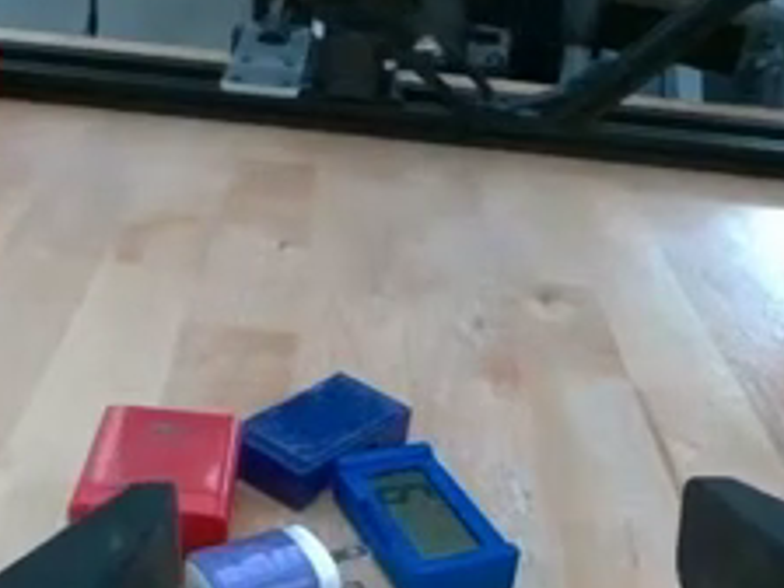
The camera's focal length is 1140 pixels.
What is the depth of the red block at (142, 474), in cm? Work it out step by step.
Actual span ≈ 4.4 cm
Opposite edges: (86, 467), (232, 486)
Span in pixels = sqrt((232 - 86)^2 + (486 - 467)^2) = 147 px
Depth = focal length * actual span / span in pixels = 1140 * 4.4 / 147 = 34.1 cm
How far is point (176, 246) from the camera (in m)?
0.558
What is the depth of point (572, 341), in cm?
50.8
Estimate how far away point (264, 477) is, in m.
0.382
